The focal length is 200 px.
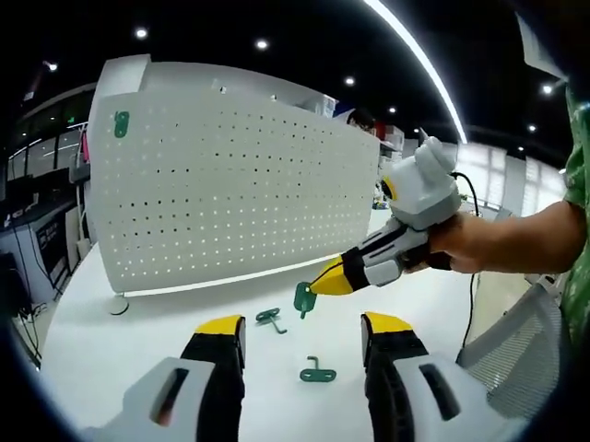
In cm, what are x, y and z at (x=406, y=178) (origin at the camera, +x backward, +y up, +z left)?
(-14.9, 4.1, -9.3)

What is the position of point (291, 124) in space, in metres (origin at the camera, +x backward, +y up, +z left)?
(-0.362, 0.207, 0.017)

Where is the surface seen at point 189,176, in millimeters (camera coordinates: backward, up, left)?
(-283, 83, 186)

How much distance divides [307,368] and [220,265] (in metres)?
0.259

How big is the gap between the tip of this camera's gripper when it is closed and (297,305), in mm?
102

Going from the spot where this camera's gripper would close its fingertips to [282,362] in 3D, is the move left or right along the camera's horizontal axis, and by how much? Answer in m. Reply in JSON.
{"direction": "left", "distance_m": 0.021}

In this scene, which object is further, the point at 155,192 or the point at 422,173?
the point at 155,192

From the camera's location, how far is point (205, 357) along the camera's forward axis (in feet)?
0.203

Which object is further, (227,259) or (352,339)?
(227,259)

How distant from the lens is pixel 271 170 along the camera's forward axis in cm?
37.0

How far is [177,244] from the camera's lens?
301 mm

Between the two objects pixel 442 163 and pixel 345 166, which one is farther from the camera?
pixel 345 166

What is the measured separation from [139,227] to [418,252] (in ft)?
1.291

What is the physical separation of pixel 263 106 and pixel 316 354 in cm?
42.7

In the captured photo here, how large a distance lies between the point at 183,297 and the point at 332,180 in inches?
16.66

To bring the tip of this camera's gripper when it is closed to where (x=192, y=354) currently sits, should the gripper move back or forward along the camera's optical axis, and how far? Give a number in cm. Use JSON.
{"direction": "back", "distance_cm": 6.3}

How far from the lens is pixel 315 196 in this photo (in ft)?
1.492

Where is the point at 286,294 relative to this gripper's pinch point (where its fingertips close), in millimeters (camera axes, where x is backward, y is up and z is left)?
(-247, -86, 25)

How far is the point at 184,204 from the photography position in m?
0.293

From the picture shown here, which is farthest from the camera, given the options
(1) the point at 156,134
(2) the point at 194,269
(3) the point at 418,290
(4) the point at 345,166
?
(4) the point at 345,166

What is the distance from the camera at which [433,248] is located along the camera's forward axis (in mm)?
149

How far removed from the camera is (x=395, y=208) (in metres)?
0.188

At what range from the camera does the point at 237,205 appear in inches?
13.81

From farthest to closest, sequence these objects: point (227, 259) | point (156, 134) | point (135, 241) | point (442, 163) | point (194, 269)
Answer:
1. point (227, 259)
2. point (194, 269)
3. point (135, 241)
4. point (156, 134)
5. point (442, 163)

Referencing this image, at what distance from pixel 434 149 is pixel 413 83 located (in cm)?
388.9

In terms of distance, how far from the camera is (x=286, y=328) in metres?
0.280

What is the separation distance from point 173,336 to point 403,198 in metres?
0.347
